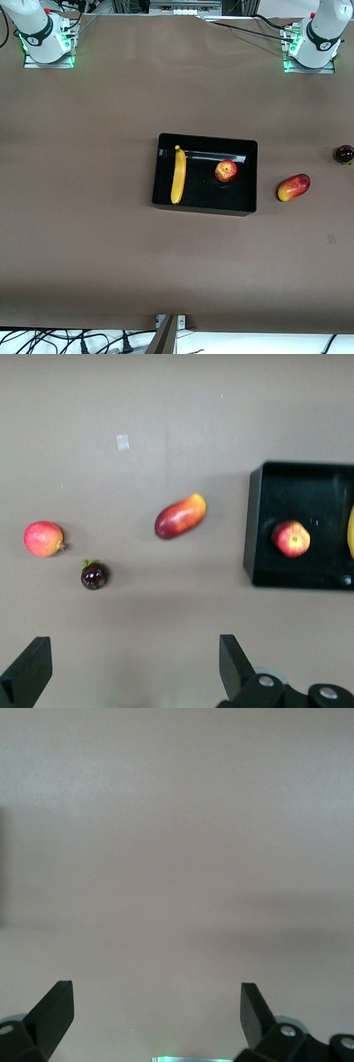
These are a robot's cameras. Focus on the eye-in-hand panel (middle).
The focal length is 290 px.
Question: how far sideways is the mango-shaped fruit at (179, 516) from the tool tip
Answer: Right by 5.9 cm

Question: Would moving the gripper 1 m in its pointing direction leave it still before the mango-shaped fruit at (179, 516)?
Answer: No

